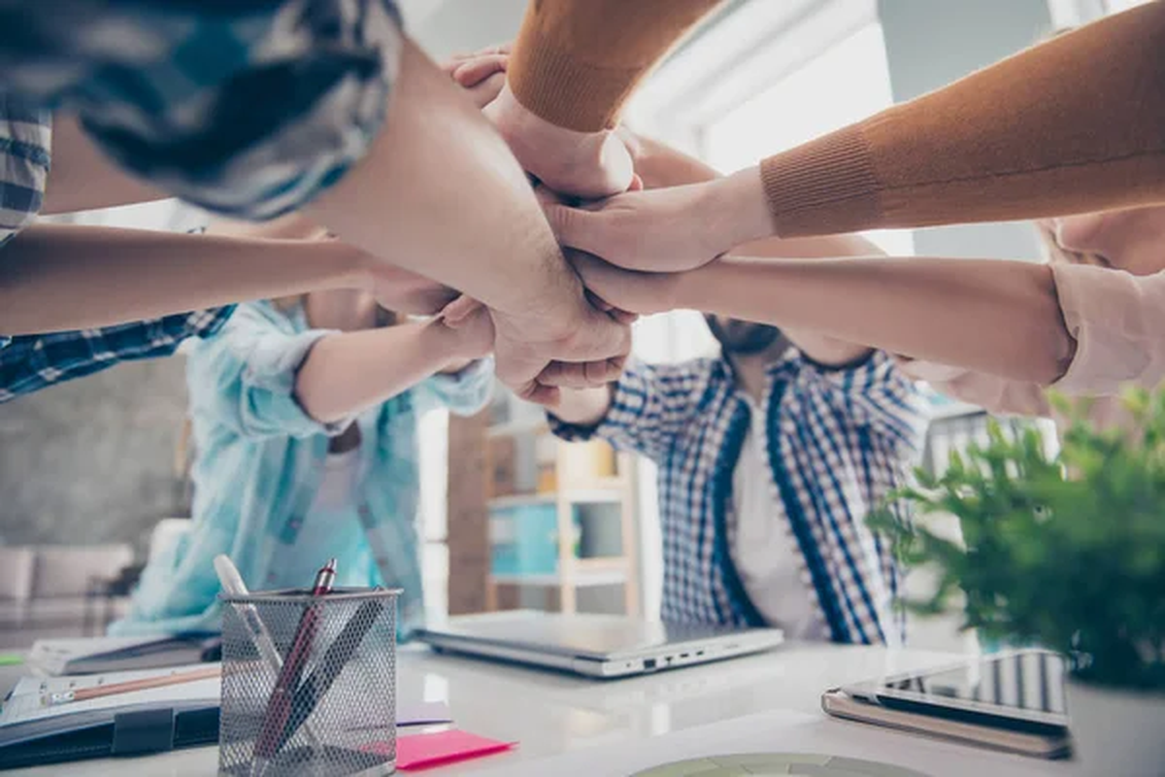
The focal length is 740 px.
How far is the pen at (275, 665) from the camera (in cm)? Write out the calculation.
Edges: (334, 560), (257, 755)
True size across the line of sight: about 12.5 cm
Size in pixels = sqrt((334 - 257)^2 + (755 - 560)^2) = 210 px
Distance = focal length * true size / size in pixels = 740 * 12.5 / 210 = 44.0 cm
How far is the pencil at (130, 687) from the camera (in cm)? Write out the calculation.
Edges: (40, 699), (220, 669)
True size across the line of sight: about 15.7 cm
Size in pixels = sqrt((220 - 40)^2 + (699 - 669)^2) = 182 px
Distance = focal length * true size / size in pixels = 740 * 15.7 / 182 = 63.8 cm
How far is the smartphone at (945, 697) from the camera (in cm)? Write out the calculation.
Edges: (820, 697), (1071, 741)
True size across the line of sight: about 17.1 cm
Size in pixels = sqrt((1071 - 820)^2 + (741 - 697)^2) = 255 px
Distance = focal length * true size / size in pixels = 740 * 17.1 / 255 = 49.6 cm
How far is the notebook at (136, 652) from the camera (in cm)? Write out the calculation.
Edges: (28, 659), (220, 649)
True size across the line of sight: about 20.9 cm
Size in pixels = sqrt((220 - 28)^2 + (659 - 649)^2) = 192 px
Distance = focal length * true size / size in pixels = 740 * 20.9 / 192 = 80.6 cm
